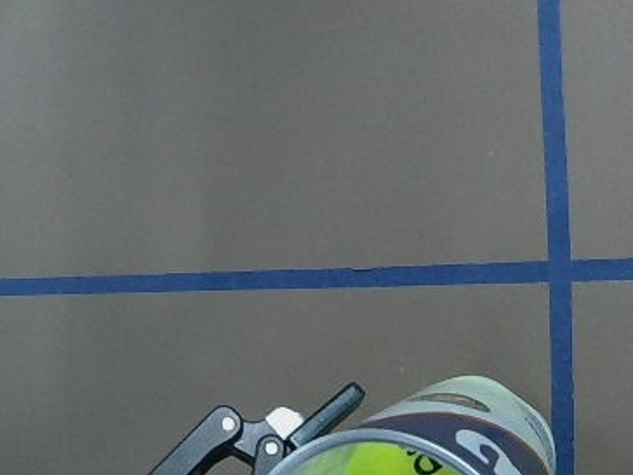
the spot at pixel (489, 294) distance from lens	391 mm
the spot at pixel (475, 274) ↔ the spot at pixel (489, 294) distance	12 mm
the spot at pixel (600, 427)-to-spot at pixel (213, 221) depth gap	65 mm
